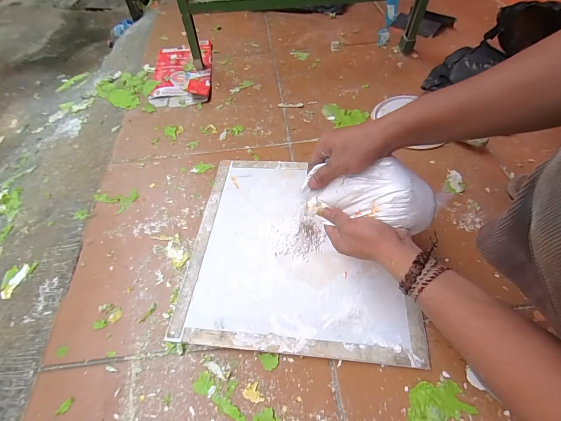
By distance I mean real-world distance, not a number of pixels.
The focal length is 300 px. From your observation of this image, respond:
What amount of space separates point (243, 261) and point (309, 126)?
36.4 cm

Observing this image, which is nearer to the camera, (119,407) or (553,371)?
(553,371)

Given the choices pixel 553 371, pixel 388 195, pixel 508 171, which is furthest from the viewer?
pixel 508 171

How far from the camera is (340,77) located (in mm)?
796

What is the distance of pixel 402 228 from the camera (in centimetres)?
36.2

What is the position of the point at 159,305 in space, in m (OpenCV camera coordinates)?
(-0.184, 0.145, 0.453)

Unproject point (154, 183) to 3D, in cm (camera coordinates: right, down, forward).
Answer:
(-25.5, -5.4, 60.3)

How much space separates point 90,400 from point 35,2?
2.735 m

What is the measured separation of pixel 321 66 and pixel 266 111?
0.247 meters

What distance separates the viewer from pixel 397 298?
43.1cm

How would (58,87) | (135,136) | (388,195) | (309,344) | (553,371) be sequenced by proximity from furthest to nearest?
(58,87)
(135,136)
(309,344)
(388,195)
(553,371)

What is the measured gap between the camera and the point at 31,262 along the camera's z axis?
54.3cm

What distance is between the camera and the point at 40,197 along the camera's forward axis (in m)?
0.669

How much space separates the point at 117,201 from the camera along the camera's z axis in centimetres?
58.2

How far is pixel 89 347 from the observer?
0.425 metres

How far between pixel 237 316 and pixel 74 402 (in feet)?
0.764

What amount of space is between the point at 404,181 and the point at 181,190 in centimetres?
41.7

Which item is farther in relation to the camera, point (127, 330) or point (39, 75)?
point (39, 75)

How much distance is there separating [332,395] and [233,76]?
779 millimetres

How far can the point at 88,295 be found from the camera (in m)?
0.469

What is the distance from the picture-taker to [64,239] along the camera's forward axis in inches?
21.76

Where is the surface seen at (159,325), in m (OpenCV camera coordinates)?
(-0.178, 0.169, 0.436)
